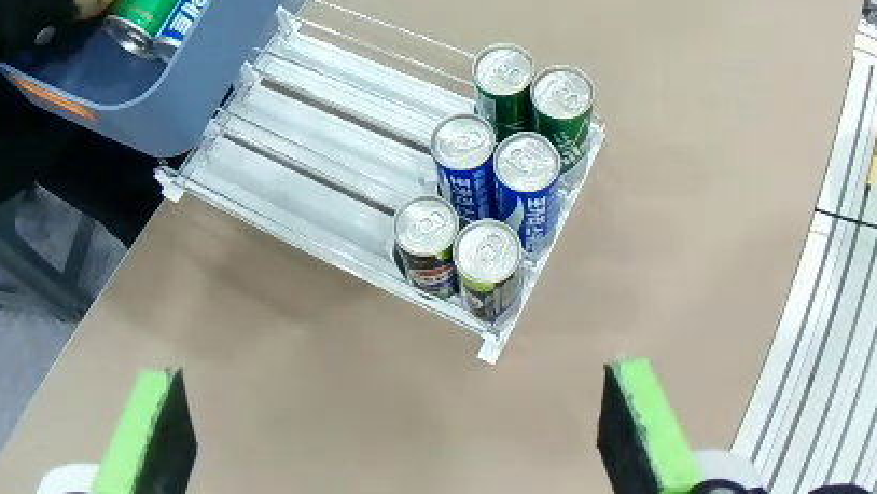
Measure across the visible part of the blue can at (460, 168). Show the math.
Real span ≈ 4.2 cm
Edge pixels: (438, 168), (492, 168)
Apparent span = 492 - 438 = 54 px
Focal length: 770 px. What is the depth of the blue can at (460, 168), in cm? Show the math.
Distance from the camera = focal length * real span / apparent span = 770 * 4.2 / 54 = 59.9 cm
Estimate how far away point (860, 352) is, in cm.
71.9
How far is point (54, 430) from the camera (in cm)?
66.9
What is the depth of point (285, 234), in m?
0.736
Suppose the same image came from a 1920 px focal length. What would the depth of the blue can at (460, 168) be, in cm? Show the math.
Distance from the camera = focal length * real span / apparent span = 1920 * 4.2 / 54 = 149.3 cm
